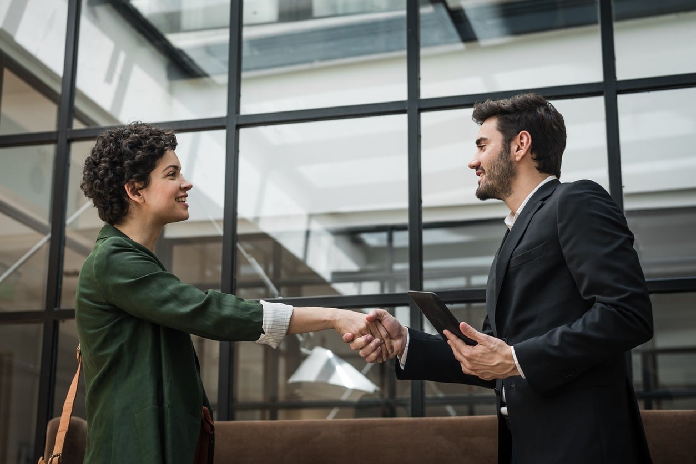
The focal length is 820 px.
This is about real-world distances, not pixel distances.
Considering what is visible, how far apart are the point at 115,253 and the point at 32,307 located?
2290 millimetres

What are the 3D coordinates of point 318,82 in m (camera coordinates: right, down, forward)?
(-0.17, -0.86, 4.72)

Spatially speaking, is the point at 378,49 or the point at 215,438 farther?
the point at 378,49

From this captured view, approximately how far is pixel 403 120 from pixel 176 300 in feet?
7.35

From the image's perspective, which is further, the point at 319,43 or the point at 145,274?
the point at 319,43

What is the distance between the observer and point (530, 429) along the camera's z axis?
7.80ft

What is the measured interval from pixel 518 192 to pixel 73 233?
116 inches

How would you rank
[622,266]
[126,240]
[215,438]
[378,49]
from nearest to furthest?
[622,266]
[126,240]
[215,438]
[378,49]

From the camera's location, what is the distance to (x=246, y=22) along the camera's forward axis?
4891 millimetres

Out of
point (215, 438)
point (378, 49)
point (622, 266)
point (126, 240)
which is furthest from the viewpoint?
point (378, 49)

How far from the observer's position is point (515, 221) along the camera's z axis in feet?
8.85

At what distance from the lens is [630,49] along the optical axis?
4297 mm

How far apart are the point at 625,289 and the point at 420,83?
2529 millimetres

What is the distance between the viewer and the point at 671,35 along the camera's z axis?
4.27 meters

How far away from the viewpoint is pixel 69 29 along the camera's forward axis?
5031 mm

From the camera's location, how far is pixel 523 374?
2322 mm

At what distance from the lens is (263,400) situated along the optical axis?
14.4ft

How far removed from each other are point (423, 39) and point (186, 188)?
6.90 ft

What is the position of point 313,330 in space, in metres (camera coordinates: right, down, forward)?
(-0.12, 0.34, 2.87)

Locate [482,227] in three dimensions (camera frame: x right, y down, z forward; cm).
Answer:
(71, -2, 435)

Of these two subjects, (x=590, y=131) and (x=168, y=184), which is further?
(x=590, y=131)

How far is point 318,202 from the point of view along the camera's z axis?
180 inches

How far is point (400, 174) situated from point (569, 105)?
3.14ft
